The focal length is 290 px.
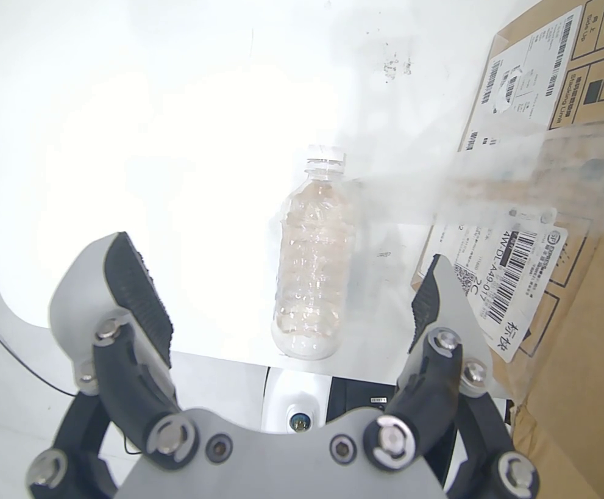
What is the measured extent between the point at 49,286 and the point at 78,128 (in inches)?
7.19

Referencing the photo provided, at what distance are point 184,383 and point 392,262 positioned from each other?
1.049 metres

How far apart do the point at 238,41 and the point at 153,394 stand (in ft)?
0.905

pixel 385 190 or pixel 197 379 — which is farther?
pixel 197 379

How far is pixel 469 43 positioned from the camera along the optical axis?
0.239m

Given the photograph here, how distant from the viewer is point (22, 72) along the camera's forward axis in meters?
0.244

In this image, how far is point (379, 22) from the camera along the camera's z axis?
235mm

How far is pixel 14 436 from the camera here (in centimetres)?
115.3

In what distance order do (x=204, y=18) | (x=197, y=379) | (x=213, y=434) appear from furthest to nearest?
(x=197, y=379)
(x=204, y=18)
(x=213, y=434)

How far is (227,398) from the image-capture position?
1.069 meters

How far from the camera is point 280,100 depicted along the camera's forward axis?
0.253 meters

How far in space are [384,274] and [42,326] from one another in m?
0.401

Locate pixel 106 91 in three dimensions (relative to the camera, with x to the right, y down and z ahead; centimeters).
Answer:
(-18.2, -14.8, 25.0)

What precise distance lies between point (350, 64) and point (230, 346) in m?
0.304

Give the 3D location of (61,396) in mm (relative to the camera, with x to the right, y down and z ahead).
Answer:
(-980, 602, 1089)

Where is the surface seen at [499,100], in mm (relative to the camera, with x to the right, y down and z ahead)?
(147, -111, 215)

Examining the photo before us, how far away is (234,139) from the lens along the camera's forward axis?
10.32 inches

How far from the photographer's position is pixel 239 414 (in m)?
1.084

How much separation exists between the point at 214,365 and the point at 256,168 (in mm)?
955

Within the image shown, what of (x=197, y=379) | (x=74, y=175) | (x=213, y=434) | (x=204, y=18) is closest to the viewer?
(x=213, y=434)

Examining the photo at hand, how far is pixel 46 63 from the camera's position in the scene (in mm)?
242

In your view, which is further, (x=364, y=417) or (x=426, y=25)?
(x=426, y=25)

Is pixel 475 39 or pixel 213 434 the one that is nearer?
pixel 213 434
